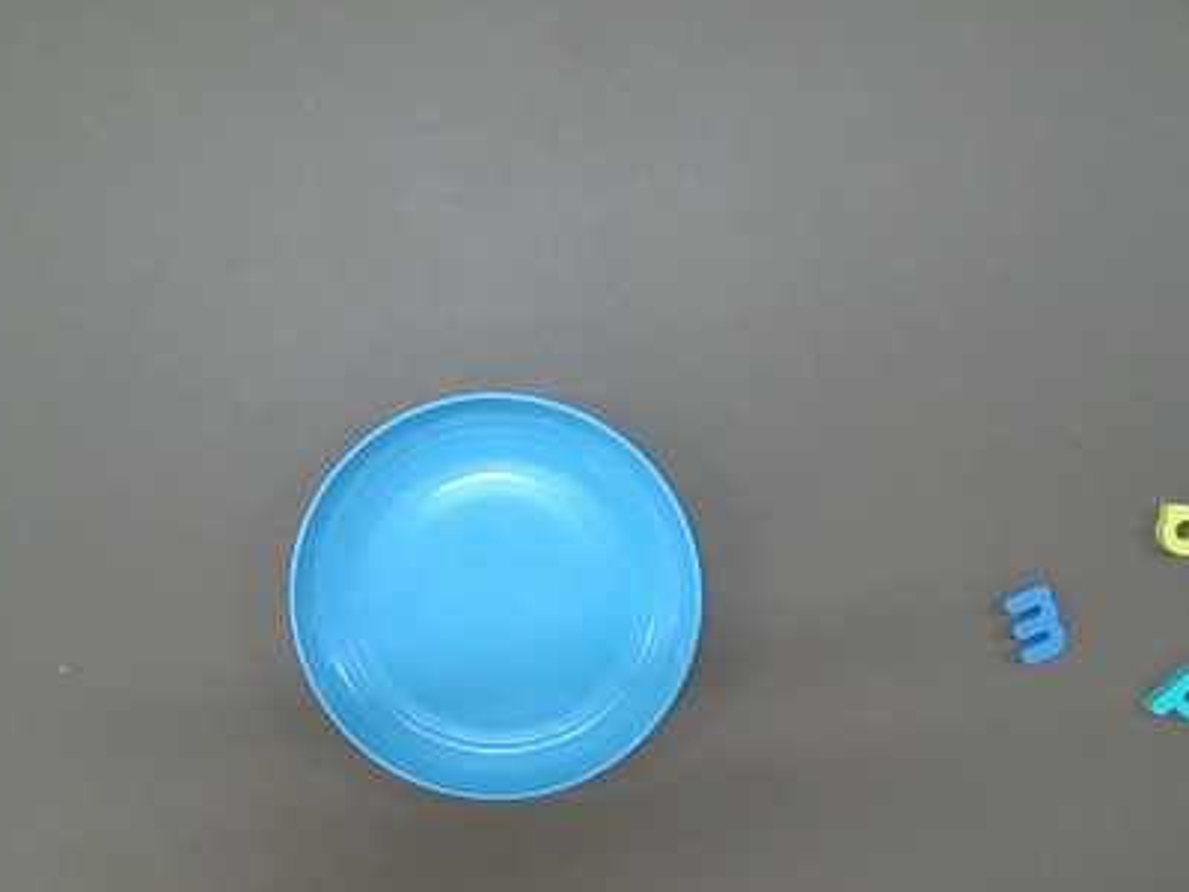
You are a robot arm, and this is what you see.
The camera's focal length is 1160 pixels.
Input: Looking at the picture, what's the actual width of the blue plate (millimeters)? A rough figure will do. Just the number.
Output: 198
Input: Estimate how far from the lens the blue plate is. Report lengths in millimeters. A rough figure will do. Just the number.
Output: 570
